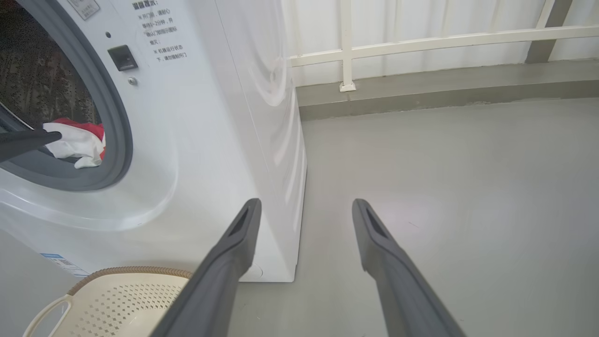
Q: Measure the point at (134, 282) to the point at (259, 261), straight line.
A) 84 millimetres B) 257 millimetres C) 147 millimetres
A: B
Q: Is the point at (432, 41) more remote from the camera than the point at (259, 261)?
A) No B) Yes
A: B
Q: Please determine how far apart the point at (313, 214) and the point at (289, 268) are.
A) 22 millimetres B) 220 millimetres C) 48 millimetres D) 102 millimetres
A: B
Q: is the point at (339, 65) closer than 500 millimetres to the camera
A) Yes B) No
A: B
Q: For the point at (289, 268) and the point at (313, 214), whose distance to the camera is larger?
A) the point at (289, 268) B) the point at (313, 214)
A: B
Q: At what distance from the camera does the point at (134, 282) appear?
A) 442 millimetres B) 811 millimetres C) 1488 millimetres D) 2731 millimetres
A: A
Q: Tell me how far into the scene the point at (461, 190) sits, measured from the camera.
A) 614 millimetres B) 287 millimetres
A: A
